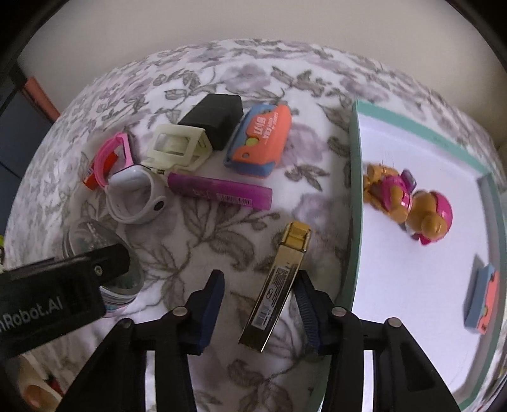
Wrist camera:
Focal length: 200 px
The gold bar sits 0.108 m from the camera.
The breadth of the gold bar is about 0.015 m.
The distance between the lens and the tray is 0.122 m.
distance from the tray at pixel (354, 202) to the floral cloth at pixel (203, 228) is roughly 0.110 m
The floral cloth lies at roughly 0.142 m from the camera.
